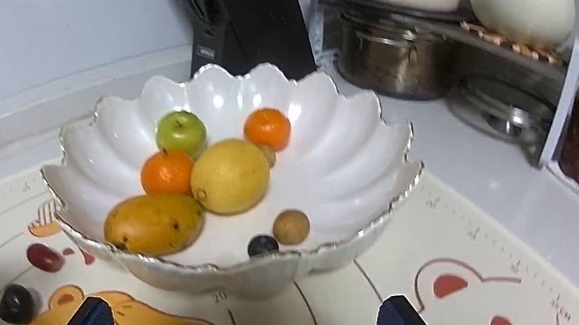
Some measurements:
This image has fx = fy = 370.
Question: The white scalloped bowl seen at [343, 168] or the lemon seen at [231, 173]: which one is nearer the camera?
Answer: lemon

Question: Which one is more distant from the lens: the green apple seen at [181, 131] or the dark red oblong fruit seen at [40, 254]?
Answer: green apple

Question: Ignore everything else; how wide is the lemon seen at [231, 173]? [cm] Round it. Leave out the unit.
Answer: 6

